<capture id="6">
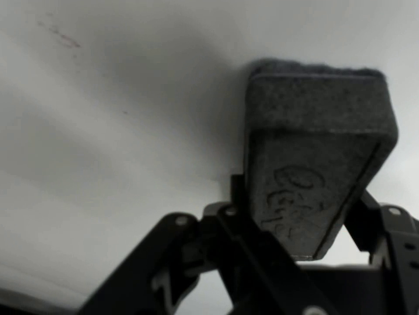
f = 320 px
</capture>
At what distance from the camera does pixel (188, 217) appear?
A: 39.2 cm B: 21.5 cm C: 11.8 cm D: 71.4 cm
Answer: C: 11.8 cm
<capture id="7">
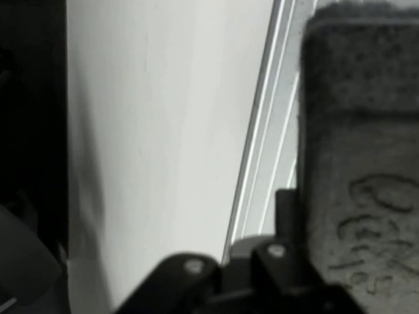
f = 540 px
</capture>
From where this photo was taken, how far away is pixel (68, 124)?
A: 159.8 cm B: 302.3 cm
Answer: A: 159.8 cm
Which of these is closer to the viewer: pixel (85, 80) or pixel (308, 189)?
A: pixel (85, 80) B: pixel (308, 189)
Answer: B: pixel (308, 189)
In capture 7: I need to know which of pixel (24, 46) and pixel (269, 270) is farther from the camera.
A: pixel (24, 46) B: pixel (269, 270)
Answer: A: pixel (24, 46)
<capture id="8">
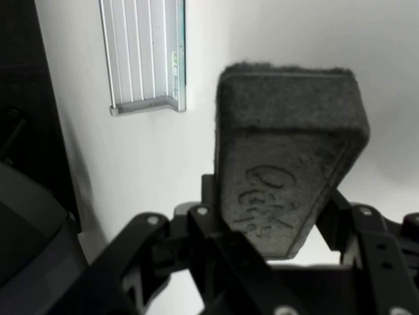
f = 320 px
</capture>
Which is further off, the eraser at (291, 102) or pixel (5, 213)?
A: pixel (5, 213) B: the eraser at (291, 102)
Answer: A: pixel (5, 213)
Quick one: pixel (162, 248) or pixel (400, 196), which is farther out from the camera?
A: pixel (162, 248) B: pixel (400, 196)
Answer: B: pixel (400, 196)
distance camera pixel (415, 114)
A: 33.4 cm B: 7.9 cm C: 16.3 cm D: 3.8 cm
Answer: C: 16.3 cm
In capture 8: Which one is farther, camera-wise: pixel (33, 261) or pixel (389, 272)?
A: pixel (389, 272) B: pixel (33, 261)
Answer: B: pixel (33, 261)
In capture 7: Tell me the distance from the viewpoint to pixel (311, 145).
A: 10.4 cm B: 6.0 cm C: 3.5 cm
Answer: A: 10.4 cm
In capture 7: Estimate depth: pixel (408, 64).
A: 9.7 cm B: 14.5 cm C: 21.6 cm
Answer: A: 9.7 cm
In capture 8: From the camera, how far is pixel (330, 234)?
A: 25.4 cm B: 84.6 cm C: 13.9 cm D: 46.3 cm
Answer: C: 13.9 cm
